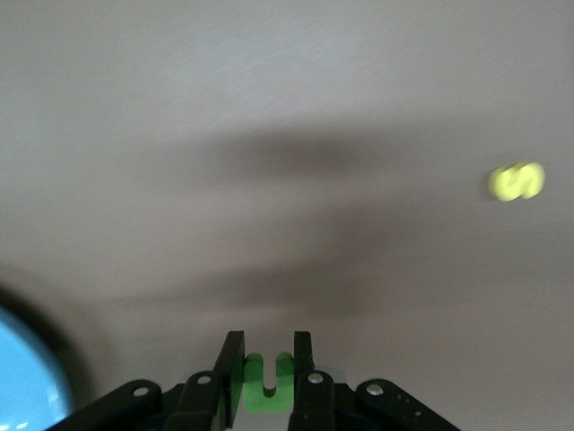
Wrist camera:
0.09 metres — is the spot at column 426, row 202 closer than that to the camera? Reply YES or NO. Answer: NO.
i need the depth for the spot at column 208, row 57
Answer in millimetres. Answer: Approximately 190 millimetres.
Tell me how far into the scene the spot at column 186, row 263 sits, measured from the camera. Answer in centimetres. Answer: Approximately 22.7 centimetres.
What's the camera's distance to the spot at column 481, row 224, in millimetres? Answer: Approximately 217 millimetres.
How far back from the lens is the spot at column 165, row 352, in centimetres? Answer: Approximately 24.7 centimetres.
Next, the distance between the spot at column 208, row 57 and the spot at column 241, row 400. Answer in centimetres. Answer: Approximately 23.1 centimetres.
